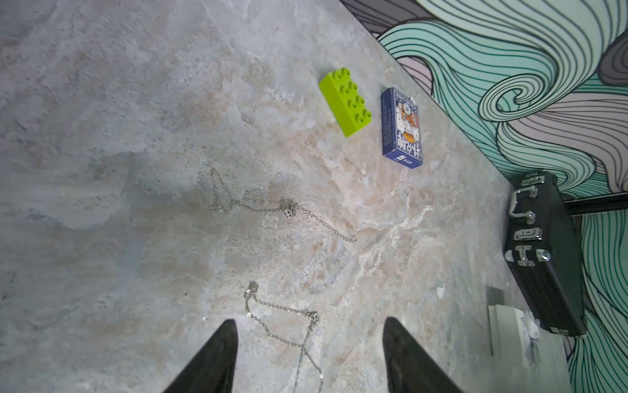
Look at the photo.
Q1. What depth would a depth sensor at the camera report for the spot at pixel x=562, y=161? Report lengths in cm. Reply in plain English.
A1. From the viewpoint of this photo, the spot at pixel x=562, y=161 is 53 cm away.

Q2. Range to the spot at pixel x=354, y=29? Report lengths in cm. Reply in plain English.
A2. The distance between the lens and the spot at pixel x=354, y=29 is 31 cm.

Q3. How long would a straight line from the spot at pixel x=414, y=281 to the spot at pixel x=414, y=333 be? Report lengths in cm. Reply in plain English.
A3. Measured in 3D, the distance from the spot at pixel x=414, y=281 to the spot at pixel x=414, y=333 is 5 cm.

